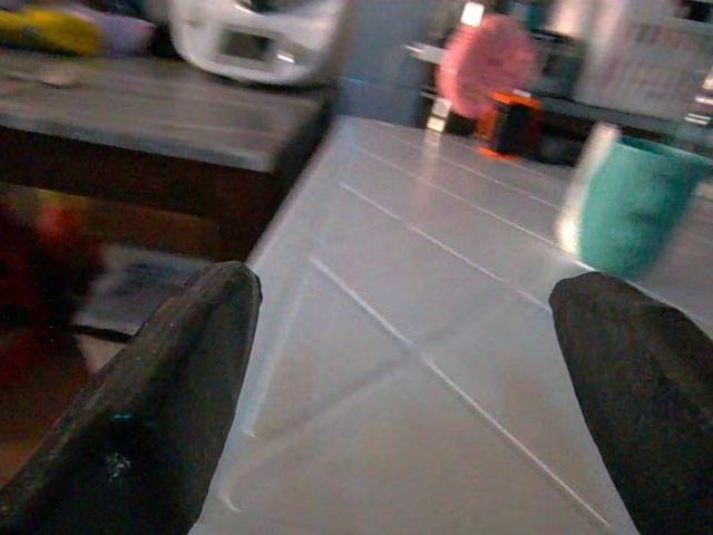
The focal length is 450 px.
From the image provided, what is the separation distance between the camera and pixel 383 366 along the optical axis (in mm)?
206

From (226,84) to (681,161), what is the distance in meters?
0.732

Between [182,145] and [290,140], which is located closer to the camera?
[182,145]

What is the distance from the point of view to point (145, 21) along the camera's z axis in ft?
3.044

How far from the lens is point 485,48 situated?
2.211 feet

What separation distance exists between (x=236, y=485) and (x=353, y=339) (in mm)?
92

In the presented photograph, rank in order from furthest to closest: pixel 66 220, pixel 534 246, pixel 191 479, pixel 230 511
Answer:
pixel 66 220
pixel 534 246
pixel 230 511
pixel 191 479

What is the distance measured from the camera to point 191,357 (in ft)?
0.218

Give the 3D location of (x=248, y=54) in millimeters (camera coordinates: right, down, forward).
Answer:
(-190, -362, 797)

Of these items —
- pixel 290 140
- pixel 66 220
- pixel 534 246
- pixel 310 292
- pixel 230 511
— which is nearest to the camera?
pixel 230 511

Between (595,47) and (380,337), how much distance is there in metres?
0.707

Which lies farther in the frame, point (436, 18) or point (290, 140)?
point (436, 18)

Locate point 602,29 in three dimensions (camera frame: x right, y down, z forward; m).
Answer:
(0.379, -0.353, 0.695)

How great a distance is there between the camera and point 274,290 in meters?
0.246

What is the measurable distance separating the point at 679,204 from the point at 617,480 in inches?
11.60

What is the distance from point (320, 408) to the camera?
17.6 cm

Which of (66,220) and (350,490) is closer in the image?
(350,490)

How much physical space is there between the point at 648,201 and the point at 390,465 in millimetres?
260

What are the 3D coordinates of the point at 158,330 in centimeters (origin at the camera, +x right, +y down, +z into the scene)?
(-3.0, 1.1, 6.9)

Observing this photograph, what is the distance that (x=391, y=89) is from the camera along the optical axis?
1.008m

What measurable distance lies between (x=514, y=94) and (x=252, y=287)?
715mm

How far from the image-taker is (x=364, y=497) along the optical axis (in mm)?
146

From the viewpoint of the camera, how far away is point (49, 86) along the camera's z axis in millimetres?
587
